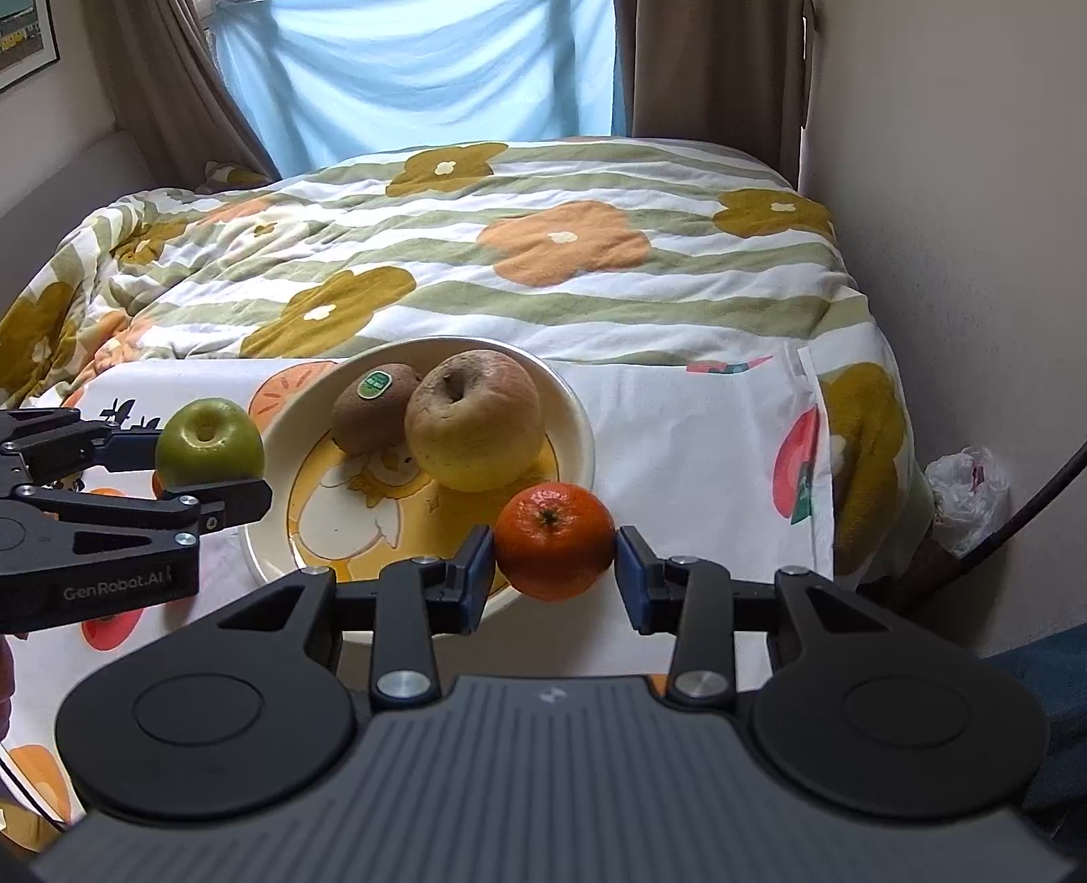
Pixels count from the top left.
Input: To keep a tool well away from the big yellowish apple at (473, 418), on which side of the green apple at (209, 443) should it wait, left or right in the image?
Output: left
Input: Would a gripper entering from the right border of the photo reach the kiwi at (367, 412) sooner than one entering from the left border?
Output: no
Input: If two balls were rolled at equal speed straight from the camera, one to the green apple at (209, 443) and one to the kiwi at (367, 412), which object would be hit later, the green apple at (209, 443) or the kiwi at (367, 412)?
Output: the kiwi
Input: Moving the green apple at (209, 443) only sideways to close the gap with the big yellowish apple at (473, 418), does it go right or left?
Output: right
Input: To move the kiwi at (367, 412) to the centre of the picture, should it be slid right or left?
Output: right
Input: If a ripple spread out evenly in all directions from the camera, which object would it pass first, the green apple at (209, 443) or the kiwi at (367, 412)?
Output: the green apple
